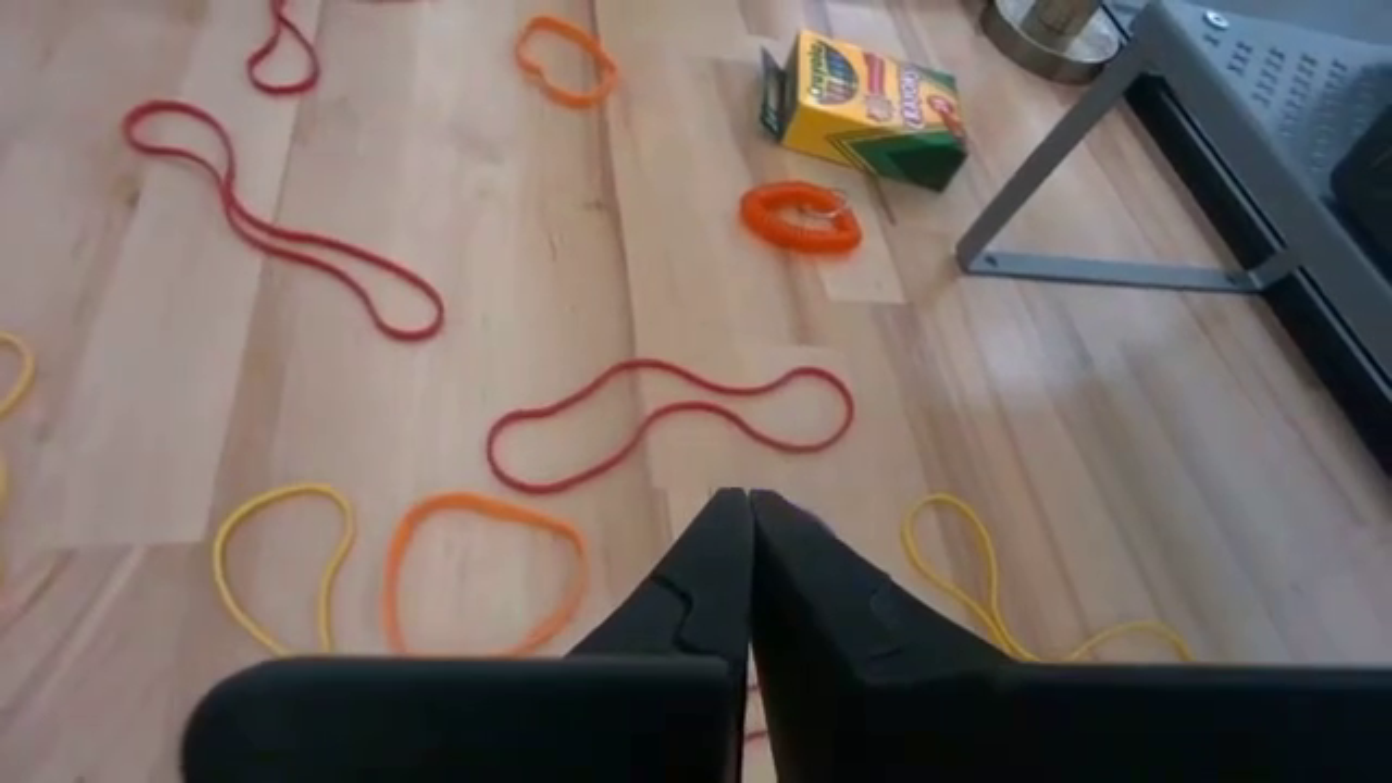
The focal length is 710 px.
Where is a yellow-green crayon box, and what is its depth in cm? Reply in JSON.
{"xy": [862, 109], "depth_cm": 36.6}
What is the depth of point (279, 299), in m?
0.26
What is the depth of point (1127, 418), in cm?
33.3
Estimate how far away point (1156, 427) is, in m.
0.34
